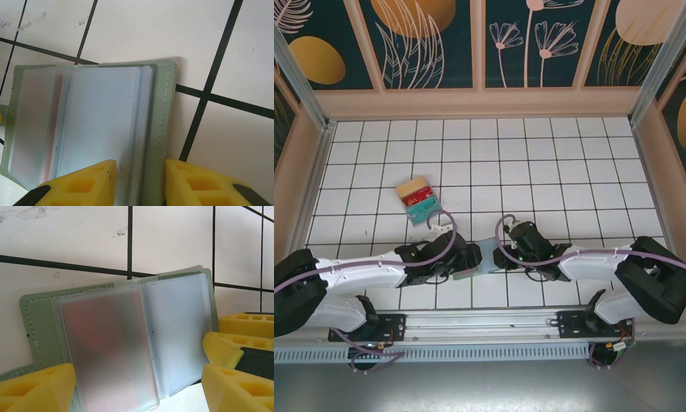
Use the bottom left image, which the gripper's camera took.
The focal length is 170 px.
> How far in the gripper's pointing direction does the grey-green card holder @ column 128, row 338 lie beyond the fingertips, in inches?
Approximately 1.3 in.
